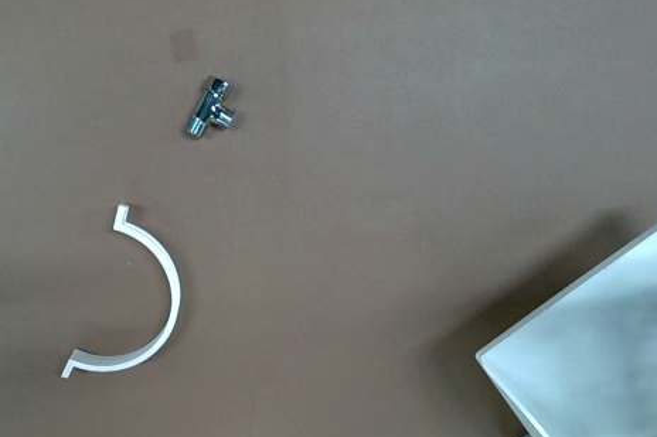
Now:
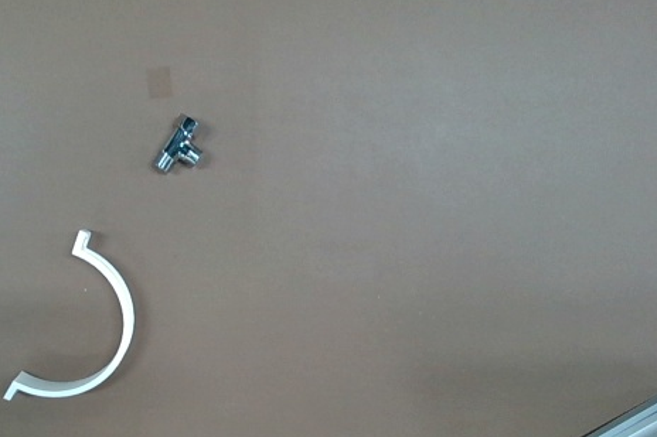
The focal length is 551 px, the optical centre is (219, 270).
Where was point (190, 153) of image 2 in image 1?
[222, 115]
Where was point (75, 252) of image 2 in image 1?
[116, 227]
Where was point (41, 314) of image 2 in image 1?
[88, 291]
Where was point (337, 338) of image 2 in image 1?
[383, 288]
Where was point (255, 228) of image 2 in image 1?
[293, 185]
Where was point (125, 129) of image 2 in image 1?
[153, 97]
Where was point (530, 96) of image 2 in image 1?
[569, 20]
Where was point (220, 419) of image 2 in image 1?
[273, 377]
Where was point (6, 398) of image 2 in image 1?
[63, 376]
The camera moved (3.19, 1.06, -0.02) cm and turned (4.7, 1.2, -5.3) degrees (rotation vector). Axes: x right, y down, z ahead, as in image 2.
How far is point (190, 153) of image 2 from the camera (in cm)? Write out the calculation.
Match in image 1: (222, 115)
Lens distortion: small
Without the rotation = (222, 115) rotated by (-4.7, -1.2, 5.3) degrees = (222, 163)
Shift in x = 222 - 190 = 32 px
Pixels from centre = 222 - 219 = 3 px
Depth = (focal length * move right - pixels from centre * move ahead) / shift = (551 * 3.19 - 3 * (-0.02)) / 32 = (1757.69 - (-0.06)) / 32 = 1757.75 / 32 = 54.9 cm
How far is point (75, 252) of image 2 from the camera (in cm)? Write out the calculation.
Match in image 1: (116, 227)
Lens distortion: small
Without the rotation = (116, 227) rotated by (-4.7, -1.2, 5.3) degrees = (107, 262)
Shift in x = 107 - 75 = 32 px
Pixels from centre = 107 - 219 = -112 px
Depth = (focal length * move right - pixels from centre * move ahead) / shift = (551 * 3.19 - (-112) * (-0.02)) / 32 = (1757.69 - 2.24) / 32 = 1755.45 / 32 = 54.9 cm
